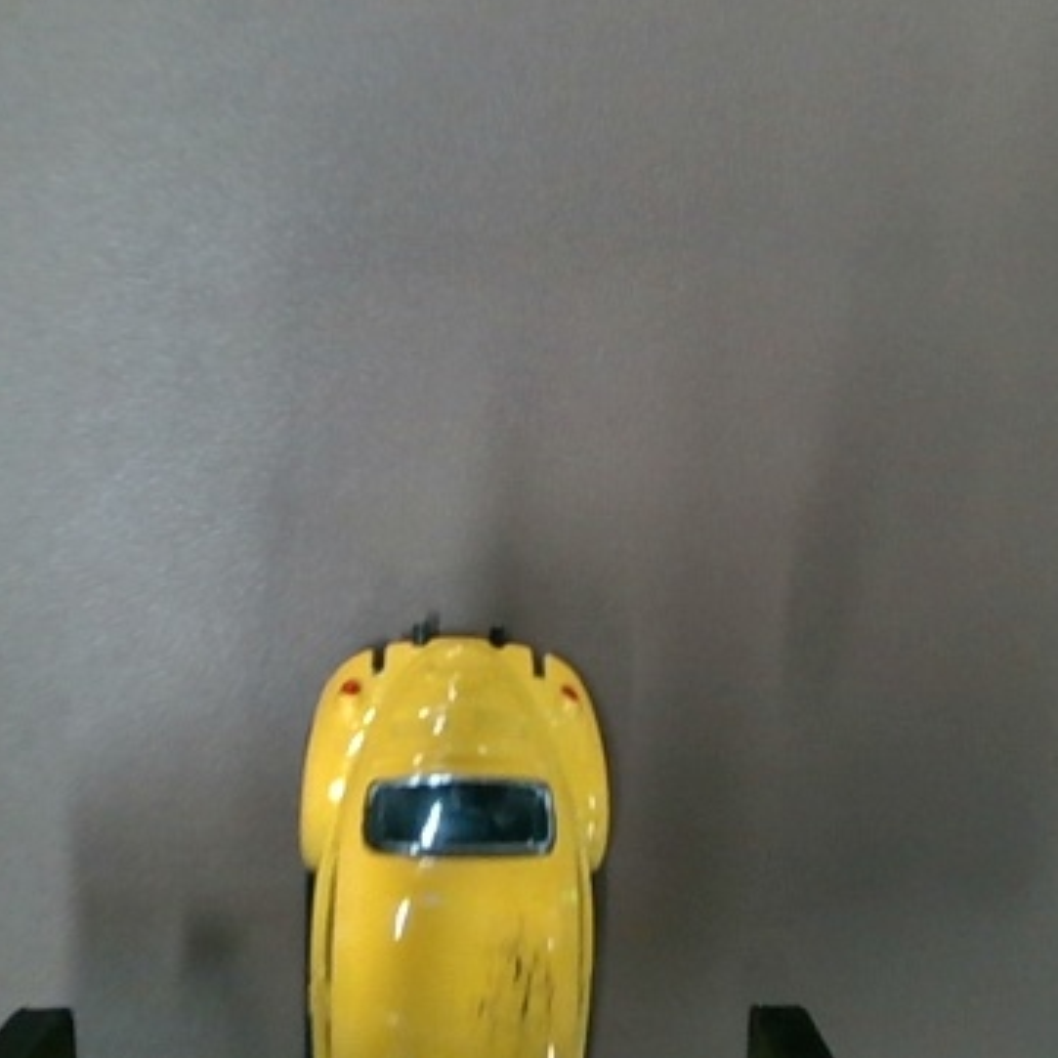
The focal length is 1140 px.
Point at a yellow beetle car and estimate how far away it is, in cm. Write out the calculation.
Position in the image: (455, 778)
Edge pixels: (308, 953), (590, 960)
Apparent size = √((590 − 308)² + (960 − 953)²) = 282 px
Actual size ≈ 3.8 cm
Distance = focal length × actual size / apparent size = 1140 × 3.8 / 282 = 15.4 cm
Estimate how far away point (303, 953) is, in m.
0.184
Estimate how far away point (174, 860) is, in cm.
18.2
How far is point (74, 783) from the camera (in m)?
0.180
